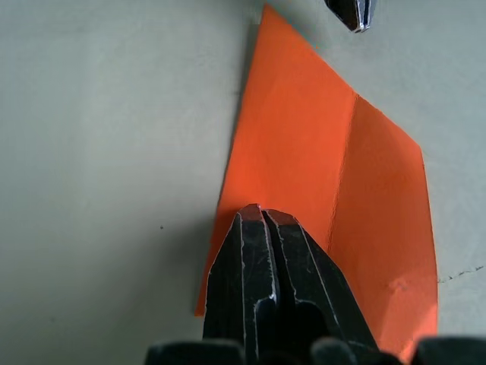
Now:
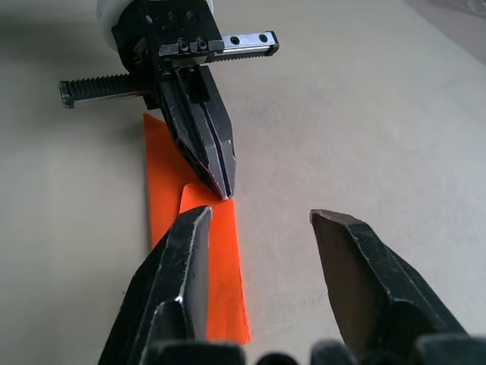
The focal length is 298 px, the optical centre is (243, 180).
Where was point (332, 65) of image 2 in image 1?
out of view
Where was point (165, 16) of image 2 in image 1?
out of view
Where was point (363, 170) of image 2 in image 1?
out of view
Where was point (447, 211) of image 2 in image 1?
out of view
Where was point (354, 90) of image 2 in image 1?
out of view
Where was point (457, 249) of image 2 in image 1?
out of view
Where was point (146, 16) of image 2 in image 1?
out of view
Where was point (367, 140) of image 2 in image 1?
out of view
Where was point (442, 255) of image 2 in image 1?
out of view
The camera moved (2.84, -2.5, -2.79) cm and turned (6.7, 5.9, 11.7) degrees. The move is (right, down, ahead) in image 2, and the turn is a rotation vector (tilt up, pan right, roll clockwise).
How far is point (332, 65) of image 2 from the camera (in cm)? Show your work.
Same point in image 1: out of view, so can't triangulate
Depth by eye ≈ 22.0 cm
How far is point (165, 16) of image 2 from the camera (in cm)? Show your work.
Same point in image 1: out of view, so can't triangulate
Depth by eye ≈ 13.5 cm
